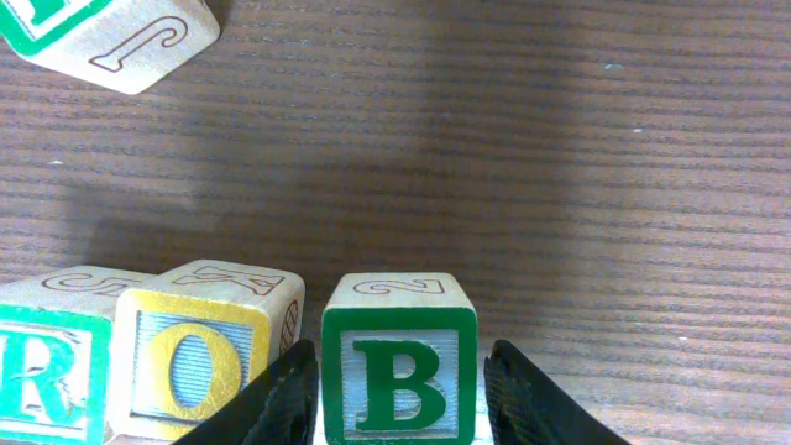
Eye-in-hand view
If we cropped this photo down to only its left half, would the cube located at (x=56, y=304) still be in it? yes
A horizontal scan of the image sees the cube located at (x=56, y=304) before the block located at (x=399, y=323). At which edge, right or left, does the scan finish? right
